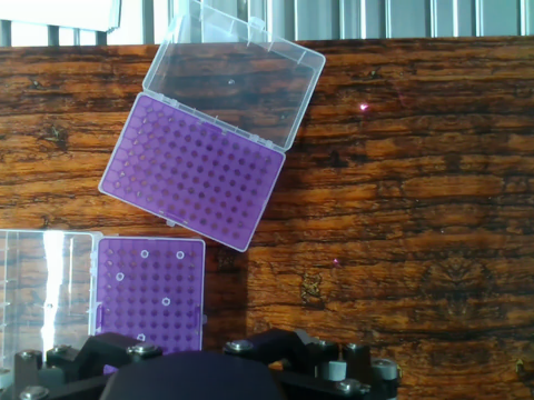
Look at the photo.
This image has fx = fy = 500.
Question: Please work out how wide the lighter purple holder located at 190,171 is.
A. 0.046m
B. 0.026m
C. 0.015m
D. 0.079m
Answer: D. 0.079m

